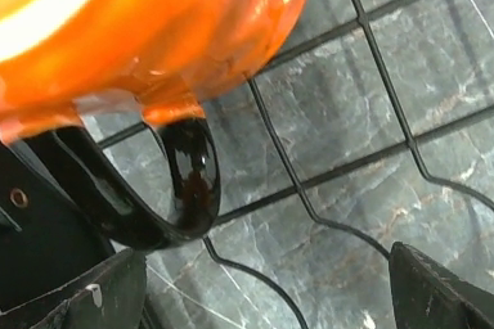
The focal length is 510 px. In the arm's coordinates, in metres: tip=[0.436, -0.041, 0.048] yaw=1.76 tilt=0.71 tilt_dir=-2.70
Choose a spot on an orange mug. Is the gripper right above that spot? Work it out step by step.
Orange mug: at (21, 8)
Going straight down, the gripper lands at: (287, 229)
Offset right in the image ≈ -0.014 m
Offset up in the image ≈ 0.059 m
Image right, in the arm's axes = (cos(yaw), sin(yaw)) = (cos(1.76), sin(1.76)) = (-0.188, 0.982)
Image up, in the arm's axes = (-sin(yaw), cos(yaw)) = (-0.982, -0.188)
Move = offset right × image right + offset up × image up = -0.014 × (-0.188, 0.982) + 0.059 × (-0.982, -0.188) = (-0.055, -0.025) m
New position = tip + move = (0.436, -0.041) + (-0.055, -0.025) = (0.381, -0.066) m
Distance to move = √((-0.055)² + (-0.025)²) = 0.060 m
Lined up (within 0.02 m)? 0.060 ≥ 0.02, so no
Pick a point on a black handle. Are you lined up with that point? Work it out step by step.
Black handle: at (72, 156)
Going straight down, the gripper lands at: (287, 229)
Offset right in the image ≈ -0.019 m
Offset up in the image ≈ 0.038 m
Image right, in the arm's axes = (cos(yaw), sin(yaw)) = (cos(1.76), sin(1.76)) = (-0.188, 0.982)
Image up, in the arm's axes = (-sin(yaw), cos(yaw)) = (-0.982, -0.188)
Move = offset right × image right + offset up × image up = -0.019 × (-0.188, 0.982) + 0.038 × (-0.982, -0.188) = (-0.034, -0.026) m
New position = tip + move = (0.436, -0.041) + (-0.034, -0.026) = (0.402, -0.067) m
Distance to move = √((-0.034)² + (-0.026)²) = 0.043 m
Lined up (within 0.02 m)? 0.043 ≥ 0.02, so no
